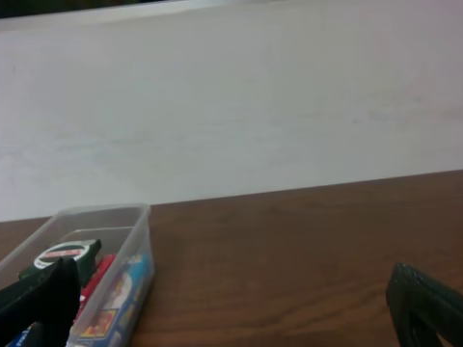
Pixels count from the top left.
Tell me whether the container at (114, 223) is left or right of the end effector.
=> Measured against the claw, the container at (114, 223) lies left.
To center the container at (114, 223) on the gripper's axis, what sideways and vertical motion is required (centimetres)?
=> In the tool frame, pointing the fingers straight at the container at (114, 223) calls for a shift of 16.1 cm to the left and 16.6 cm down.
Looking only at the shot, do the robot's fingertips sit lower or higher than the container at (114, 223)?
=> The robot's fingertips are lower in the shot.
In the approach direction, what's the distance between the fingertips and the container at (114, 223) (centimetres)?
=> For the fingertips to be even with the container at (114, 223), the arm must advance 28.2 cm.
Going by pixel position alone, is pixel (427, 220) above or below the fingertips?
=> Pixel (427, 220) appears above the fingertips in the photo.
